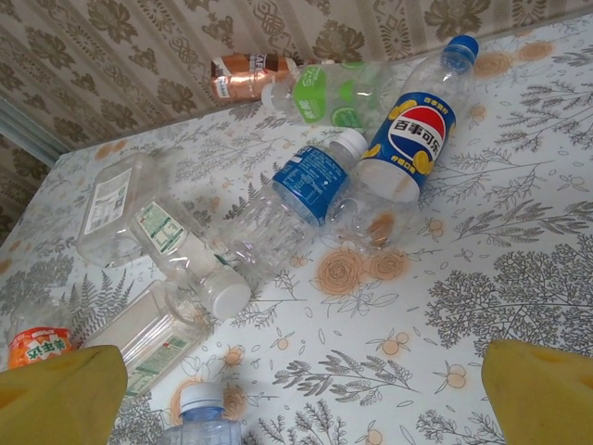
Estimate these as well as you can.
Question: To help a person at the camera spot the plastic bottle located at 372,215, should I tell them it's left or right of the orange-label bottle located at 33,345?
Answer: right

Question: If the box drawn around the plastic bottle located at 372,215 is expanded until it covers the orange-label bottle located at 33,345 too, which vertical edge of the box stays where it was, the left or right one?
Answer: right

